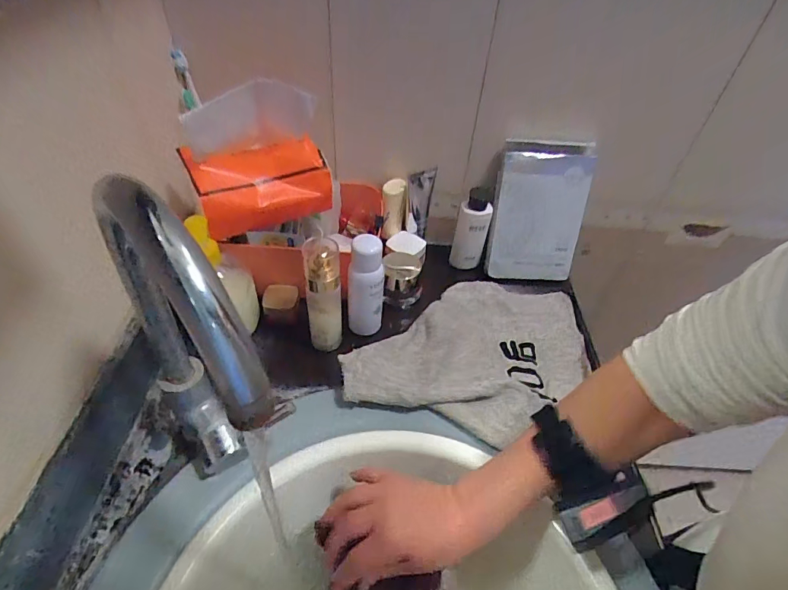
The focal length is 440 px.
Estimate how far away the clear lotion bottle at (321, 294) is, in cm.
51.9
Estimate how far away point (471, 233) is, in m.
0.634
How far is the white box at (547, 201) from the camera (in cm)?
63.1
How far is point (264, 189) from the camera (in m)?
0.481
